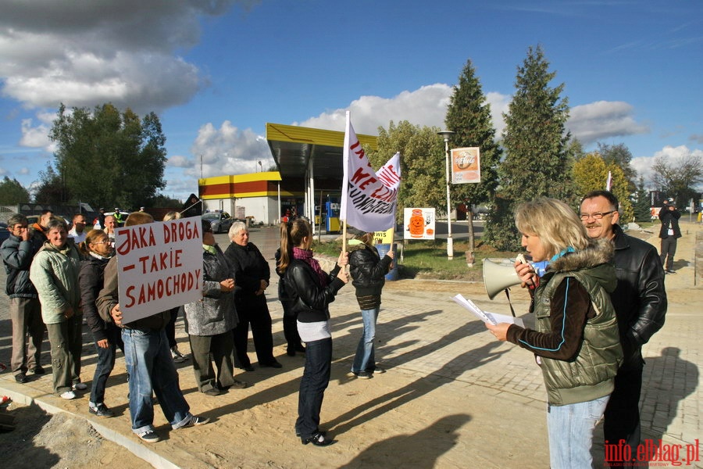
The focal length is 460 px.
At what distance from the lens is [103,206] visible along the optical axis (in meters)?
47.8

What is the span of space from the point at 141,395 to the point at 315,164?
30384mm

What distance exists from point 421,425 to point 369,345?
140cm

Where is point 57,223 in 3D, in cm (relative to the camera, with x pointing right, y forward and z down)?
(-332, 519, -13)

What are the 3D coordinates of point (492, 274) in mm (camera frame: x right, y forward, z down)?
(944, 3084, 269)

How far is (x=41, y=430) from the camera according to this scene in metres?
4.52

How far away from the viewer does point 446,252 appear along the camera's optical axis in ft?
68.0

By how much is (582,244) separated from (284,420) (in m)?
3.36

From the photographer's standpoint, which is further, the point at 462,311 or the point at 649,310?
the point at 462,311

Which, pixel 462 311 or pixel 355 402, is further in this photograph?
pixel 462 311

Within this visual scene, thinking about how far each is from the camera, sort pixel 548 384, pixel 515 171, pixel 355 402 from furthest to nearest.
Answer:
pixel 515 171 > pixel 355 402 > pixel 548 384

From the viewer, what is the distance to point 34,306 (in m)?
5.77

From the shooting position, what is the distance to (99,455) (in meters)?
4.01

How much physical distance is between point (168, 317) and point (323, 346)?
151 cm

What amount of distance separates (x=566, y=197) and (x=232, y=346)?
1996 cm

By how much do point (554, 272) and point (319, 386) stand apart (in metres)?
2.34

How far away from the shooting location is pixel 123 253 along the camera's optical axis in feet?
12.2

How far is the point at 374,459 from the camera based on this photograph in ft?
12.5

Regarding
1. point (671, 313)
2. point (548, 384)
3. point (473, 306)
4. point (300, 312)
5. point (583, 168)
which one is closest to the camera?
point (548, 384)

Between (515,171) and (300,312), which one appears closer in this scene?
(300,312)

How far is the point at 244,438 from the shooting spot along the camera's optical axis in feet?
13.6

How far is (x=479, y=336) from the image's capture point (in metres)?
7.60

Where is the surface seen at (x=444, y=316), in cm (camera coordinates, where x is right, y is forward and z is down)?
(184, 914, 162)
